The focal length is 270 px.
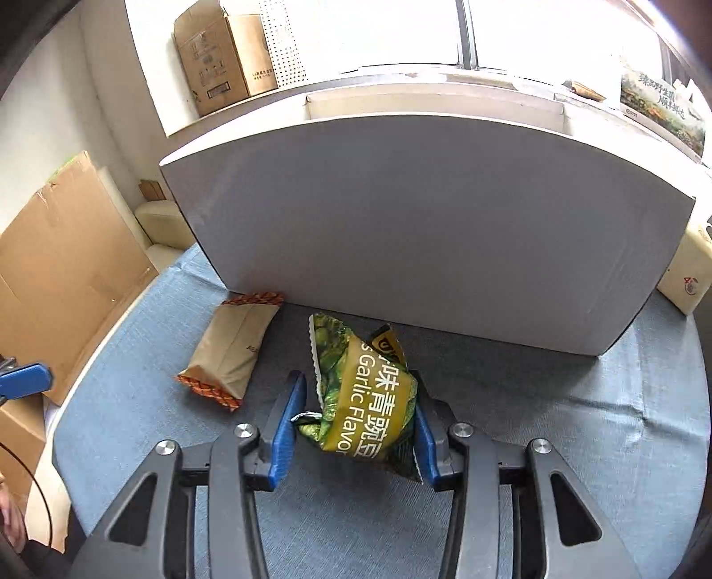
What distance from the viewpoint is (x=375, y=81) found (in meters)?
0.28

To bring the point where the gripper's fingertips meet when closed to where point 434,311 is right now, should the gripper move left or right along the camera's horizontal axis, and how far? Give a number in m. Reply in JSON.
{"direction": "right", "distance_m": 0.045}

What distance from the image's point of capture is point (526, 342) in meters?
0.14

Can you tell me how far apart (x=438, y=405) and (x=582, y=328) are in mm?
100

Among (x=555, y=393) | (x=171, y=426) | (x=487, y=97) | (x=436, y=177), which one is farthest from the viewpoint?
(x=487, y=97)

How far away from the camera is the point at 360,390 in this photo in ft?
0.30

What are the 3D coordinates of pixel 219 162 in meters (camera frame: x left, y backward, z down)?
(0.066, -0.112, -0.073)

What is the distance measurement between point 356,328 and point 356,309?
0.037 ft

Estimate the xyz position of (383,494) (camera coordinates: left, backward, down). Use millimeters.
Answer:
(-16, -106, 87)

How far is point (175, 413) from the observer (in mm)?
149

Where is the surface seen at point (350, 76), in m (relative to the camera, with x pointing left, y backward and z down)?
(0.000, -0.292, -0.336)

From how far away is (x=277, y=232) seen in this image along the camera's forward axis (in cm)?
13.9

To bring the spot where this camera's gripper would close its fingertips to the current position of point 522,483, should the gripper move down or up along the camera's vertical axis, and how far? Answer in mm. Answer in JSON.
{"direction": "down", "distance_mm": 18}

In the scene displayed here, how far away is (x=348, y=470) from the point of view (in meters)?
0.12

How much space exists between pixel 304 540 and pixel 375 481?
0.05 m

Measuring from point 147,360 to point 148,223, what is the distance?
3.304 ft

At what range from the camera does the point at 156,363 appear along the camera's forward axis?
0.18 m

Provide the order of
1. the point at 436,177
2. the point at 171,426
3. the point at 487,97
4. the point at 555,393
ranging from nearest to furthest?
1. the point at 436,177
2. the point at 555,393
3. the point at 171,426
4. the point at 487,97

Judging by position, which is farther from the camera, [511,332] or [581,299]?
[511,332]

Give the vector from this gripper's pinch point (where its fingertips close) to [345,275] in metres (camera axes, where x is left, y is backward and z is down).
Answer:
(0.004, -0.019, -0.054)

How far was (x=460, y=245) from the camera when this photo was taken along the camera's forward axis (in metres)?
0.11

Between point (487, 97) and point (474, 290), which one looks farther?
point (487, 97)

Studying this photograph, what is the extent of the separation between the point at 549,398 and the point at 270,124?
304 mm

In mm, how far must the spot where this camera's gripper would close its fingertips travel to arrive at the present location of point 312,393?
30

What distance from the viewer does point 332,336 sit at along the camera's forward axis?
108mm

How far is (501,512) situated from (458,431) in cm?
6.8
